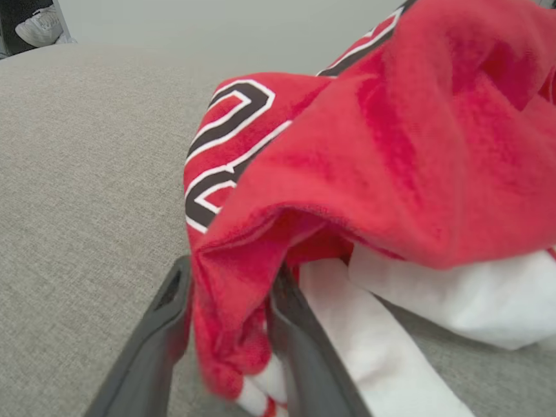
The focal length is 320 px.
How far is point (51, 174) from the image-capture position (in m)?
0.181

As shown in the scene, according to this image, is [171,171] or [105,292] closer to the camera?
[105,292]

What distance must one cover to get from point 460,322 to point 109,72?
0.358 meters

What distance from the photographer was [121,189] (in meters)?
0.173

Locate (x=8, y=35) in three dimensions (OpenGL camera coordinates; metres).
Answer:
(-1.113, 0.729, -1.136)

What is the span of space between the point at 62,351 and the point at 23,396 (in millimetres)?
20

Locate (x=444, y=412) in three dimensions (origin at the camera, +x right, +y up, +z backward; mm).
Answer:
(48, -59, -98)

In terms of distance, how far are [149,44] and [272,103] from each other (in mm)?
746

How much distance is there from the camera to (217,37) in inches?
24.69

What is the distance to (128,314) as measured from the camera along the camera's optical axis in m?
0.124

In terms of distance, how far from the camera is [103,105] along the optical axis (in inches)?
9.87

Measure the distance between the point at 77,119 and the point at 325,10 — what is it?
45.1cm

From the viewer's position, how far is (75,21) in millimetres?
744

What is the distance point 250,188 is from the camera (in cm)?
7.4

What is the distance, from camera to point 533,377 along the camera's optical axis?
0.121 meters

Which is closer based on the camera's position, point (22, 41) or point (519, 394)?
point (519, 394)

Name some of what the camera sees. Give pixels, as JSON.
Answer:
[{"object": "red garment", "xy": [392, 139]}]
